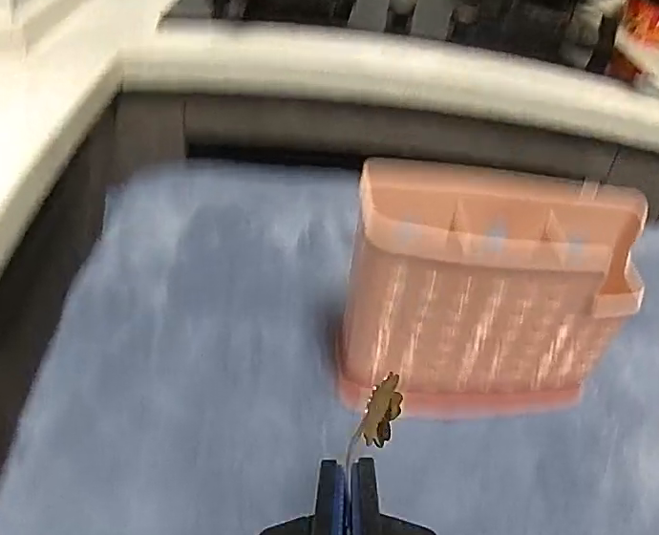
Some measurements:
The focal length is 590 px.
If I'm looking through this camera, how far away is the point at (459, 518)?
Approx. 33.1cm.
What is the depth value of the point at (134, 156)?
Approx. 76.4cm.
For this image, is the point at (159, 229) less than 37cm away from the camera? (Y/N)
N.
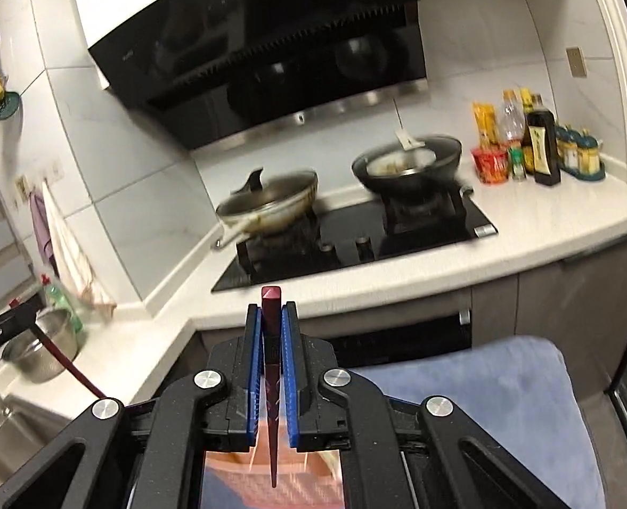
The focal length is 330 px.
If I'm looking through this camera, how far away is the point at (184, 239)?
Approx. 105.8cm.
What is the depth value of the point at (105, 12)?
Approx. 59.5cm.
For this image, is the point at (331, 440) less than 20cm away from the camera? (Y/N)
Y.
